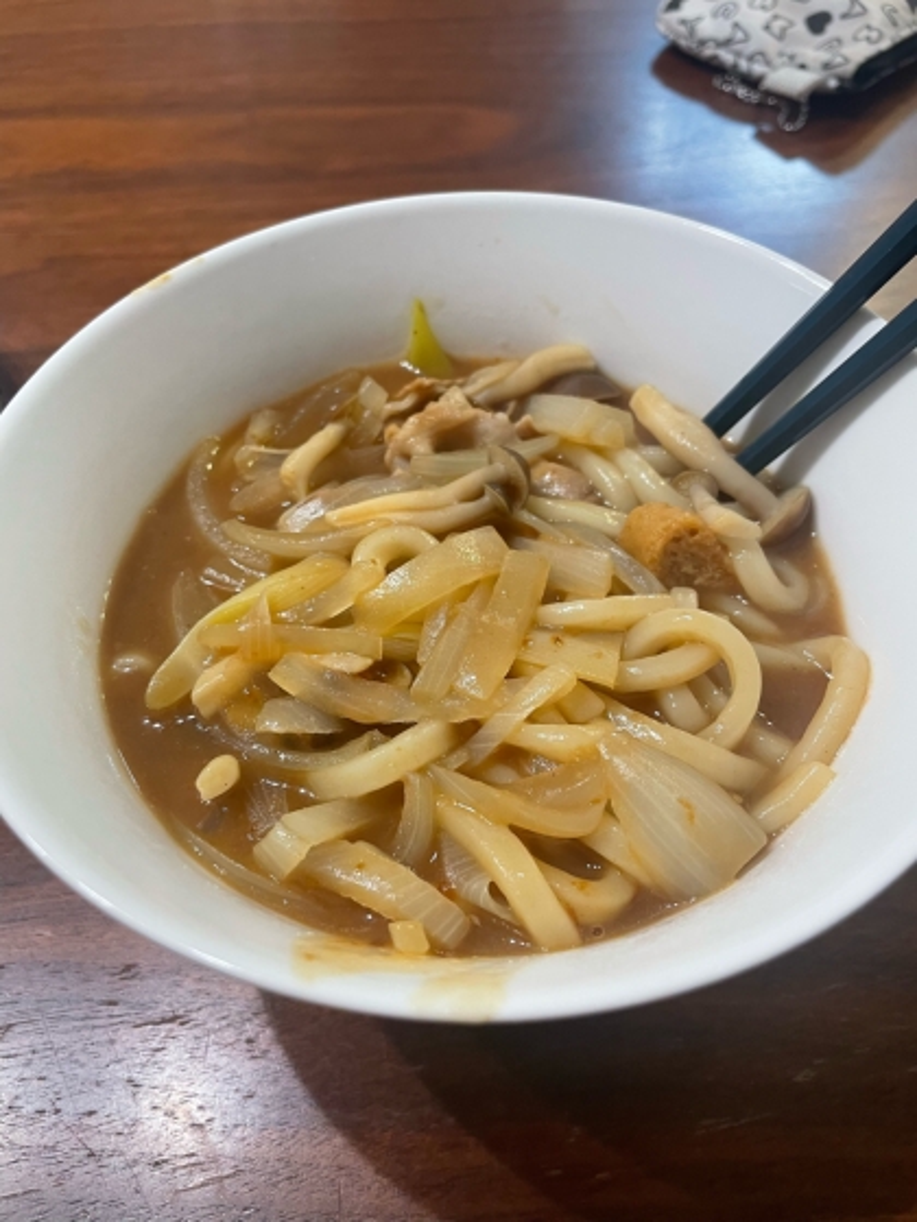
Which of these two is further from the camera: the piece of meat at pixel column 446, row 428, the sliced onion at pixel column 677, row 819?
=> piece of meat
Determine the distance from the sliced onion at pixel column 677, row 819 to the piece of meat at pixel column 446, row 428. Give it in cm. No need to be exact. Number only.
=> 11
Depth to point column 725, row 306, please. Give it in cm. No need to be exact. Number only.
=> 30
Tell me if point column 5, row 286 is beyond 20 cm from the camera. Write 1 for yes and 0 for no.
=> 1
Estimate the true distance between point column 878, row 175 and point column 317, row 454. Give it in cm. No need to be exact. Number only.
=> 21
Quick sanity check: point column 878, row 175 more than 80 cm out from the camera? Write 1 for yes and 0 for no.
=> 0
